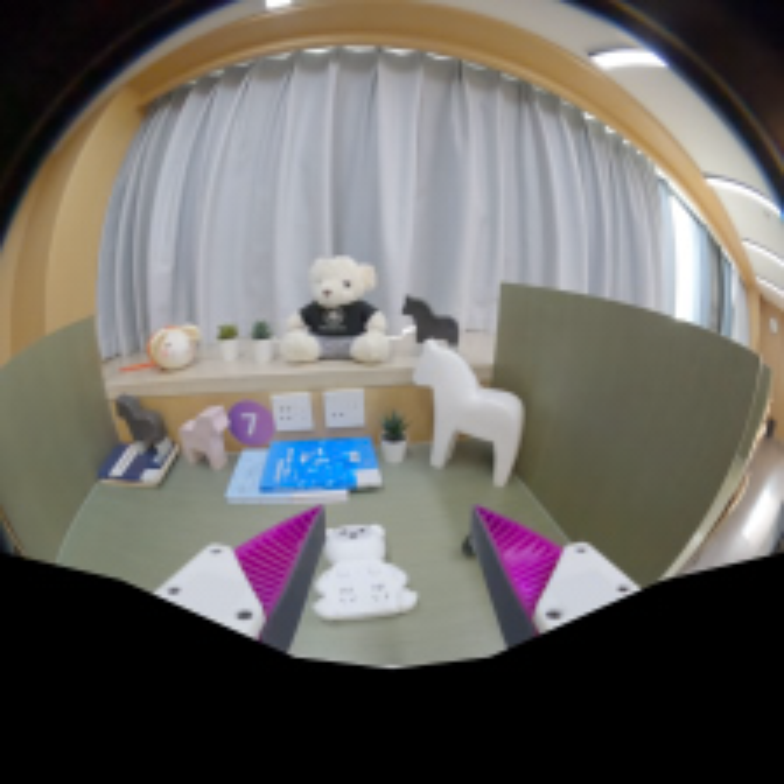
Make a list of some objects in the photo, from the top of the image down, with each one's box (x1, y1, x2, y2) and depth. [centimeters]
- round plush toy: [280, 256, 388, 364], 67.6 cm
- dark gray horse figurine: [402, 298, 458, 346], 71.7 cm
- small potted plant: [252, 322, 273, 364], 67.5 cm
- small potted plant: [217, 326, 238, 360], 69.6 cm
- round plush toy: [147, 326, 200, 371], 60.2 cm
- white horse figurine: [413, 340, 525, 486], 56.9 cm
- white wall socket: [322, 388, 364, 427], 66.5 cm
- white wall socket: [273, 392, 315, 430], 65.0 cm
- dark gray horse figurine: [116, 396, 164, 452], 52.8 cm
- purple round sign: [228, 399, 276, 448], 64.9 cm
- pink elephant figurine: [178, 406, 228, 469], 55.9 cm
- small potted plant: [382, 410, 410, 462], 64.7 cm
- blue book: [259, 438, 382, 494], 60.7 cm
- light blue book: [224, 448, 346, 504], 53.0 cm
- white teddy bear: [312, 525, 416, 620], 33.6 cm

